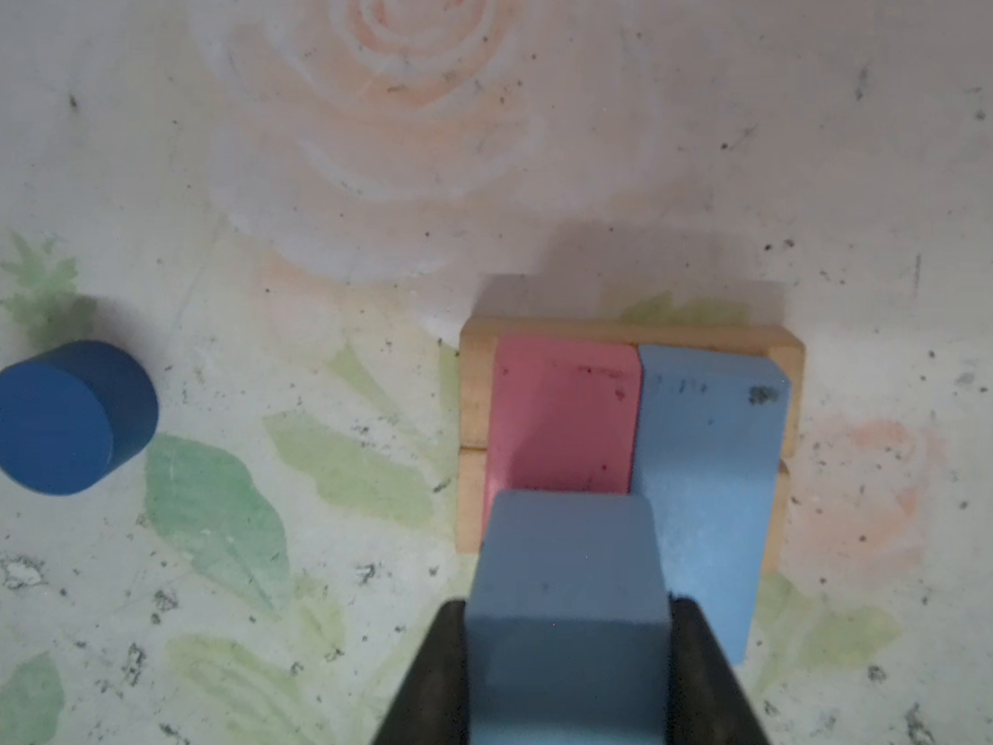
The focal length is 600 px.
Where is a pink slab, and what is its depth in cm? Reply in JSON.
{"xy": [564, 418], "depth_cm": 11.7}
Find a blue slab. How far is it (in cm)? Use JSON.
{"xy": [703, 465], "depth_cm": 11.9}
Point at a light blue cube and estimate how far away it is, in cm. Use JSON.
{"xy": [564, 634], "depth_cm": 8.2}
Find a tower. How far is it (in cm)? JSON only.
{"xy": [629, 337], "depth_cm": 13.1}
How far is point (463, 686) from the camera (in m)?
0.08
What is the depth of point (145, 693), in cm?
16.6
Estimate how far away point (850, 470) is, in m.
0.15
